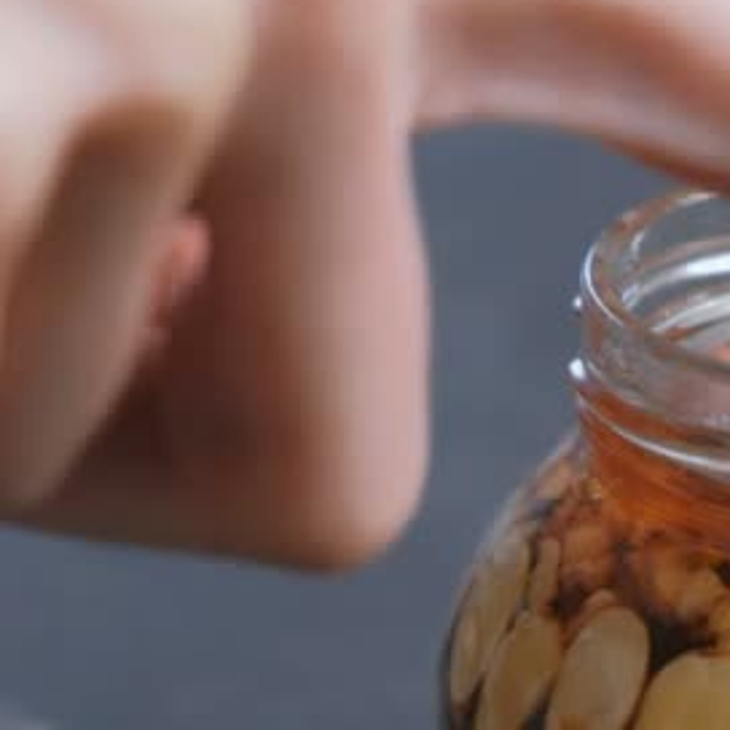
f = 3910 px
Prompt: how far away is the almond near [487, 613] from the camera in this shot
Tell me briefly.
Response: Maybe 14.9 in.

